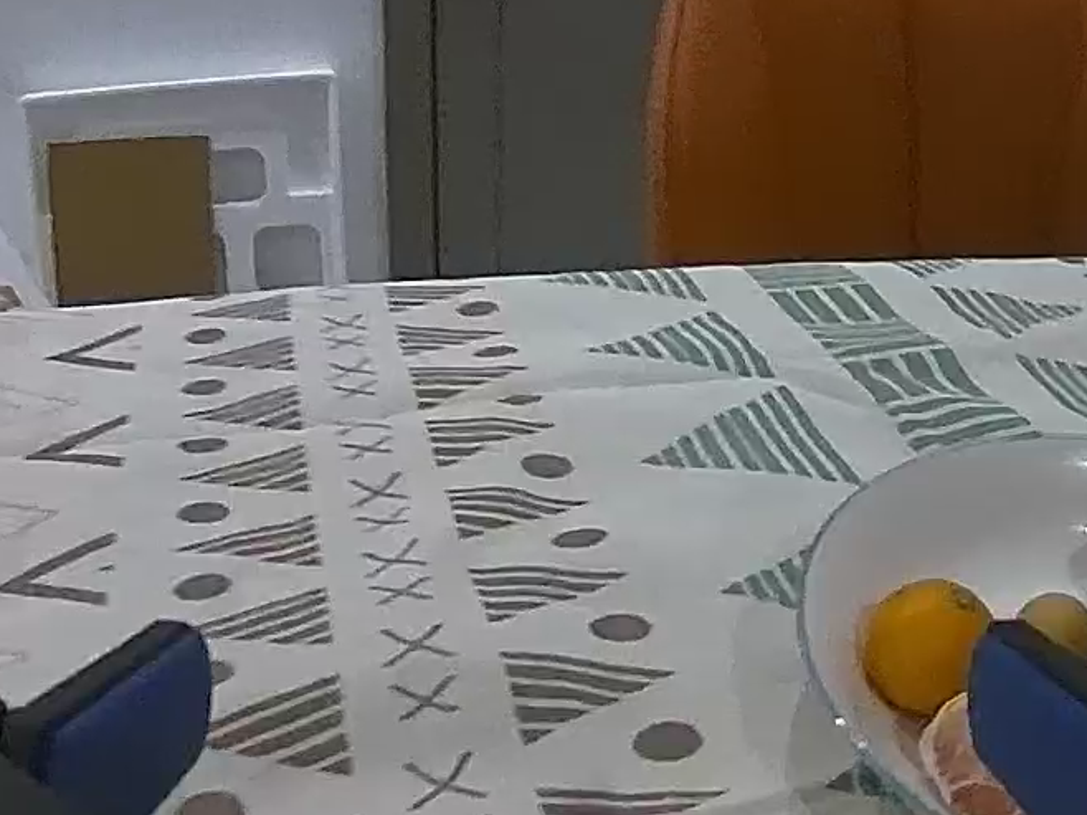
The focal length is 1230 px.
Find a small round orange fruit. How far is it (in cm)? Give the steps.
Location: (916, 643)
Opposite edges: (894, 706), (941, 579)
Span in the image = √((941 − 894)² + (706 − 579)²) = 135 px
Physical span ≈ 3.8 cm
Distance from the camera = focal length × physical span / span in the image = 1230 × 3.8 / 135 = 34.6 cm
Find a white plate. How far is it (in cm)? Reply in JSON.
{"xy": [1006, 518], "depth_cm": 39.3}
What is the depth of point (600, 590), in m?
0.392
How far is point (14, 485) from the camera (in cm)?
43.5
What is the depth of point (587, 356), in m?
0.536
